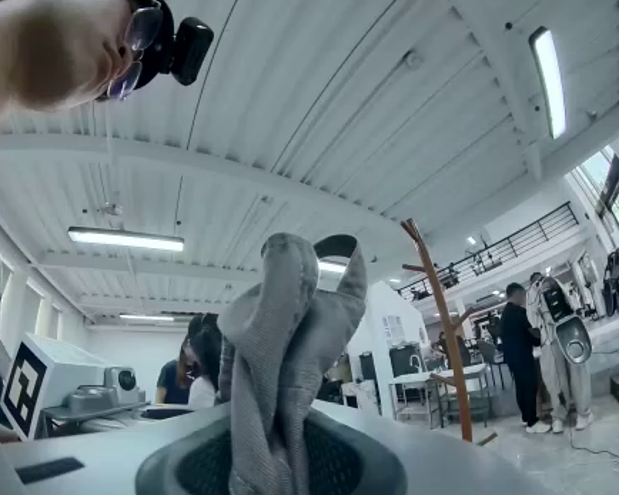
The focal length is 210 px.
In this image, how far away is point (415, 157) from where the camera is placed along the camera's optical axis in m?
2.100

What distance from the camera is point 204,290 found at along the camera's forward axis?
12.371ft

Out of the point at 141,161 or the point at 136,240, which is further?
the point at 136,240

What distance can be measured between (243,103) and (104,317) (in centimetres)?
479.1

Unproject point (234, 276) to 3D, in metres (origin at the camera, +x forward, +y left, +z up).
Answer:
(3.415, 1.243, -0.455)

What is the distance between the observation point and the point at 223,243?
9.036ft

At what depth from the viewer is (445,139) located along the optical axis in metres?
1.928

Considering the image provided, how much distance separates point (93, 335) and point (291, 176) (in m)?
4.781

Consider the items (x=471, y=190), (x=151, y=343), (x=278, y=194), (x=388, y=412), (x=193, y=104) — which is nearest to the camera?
(x=193, y=104)

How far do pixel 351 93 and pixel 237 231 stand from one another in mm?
1906

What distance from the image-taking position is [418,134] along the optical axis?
1867 millimetres

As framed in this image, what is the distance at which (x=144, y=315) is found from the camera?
3.307 meters

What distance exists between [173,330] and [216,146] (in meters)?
3.983

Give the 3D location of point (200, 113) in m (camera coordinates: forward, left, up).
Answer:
(1.337, 0.731, 0.985)

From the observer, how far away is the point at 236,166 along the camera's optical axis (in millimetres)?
1761

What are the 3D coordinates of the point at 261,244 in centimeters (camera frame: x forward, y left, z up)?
(297.4, 66.3, 5.0)

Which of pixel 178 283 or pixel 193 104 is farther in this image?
pixel 178 283

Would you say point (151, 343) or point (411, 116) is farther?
point (151, 343)

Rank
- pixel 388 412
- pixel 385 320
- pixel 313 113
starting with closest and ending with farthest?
pixel 313 113 → pixel 388 412 → pixel 385 320

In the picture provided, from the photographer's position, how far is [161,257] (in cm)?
268.7

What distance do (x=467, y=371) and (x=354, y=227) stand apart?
101.49 inches

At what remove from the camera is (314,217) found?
8.769 ft

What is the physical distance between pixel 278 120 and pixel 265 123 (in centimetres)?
9.7
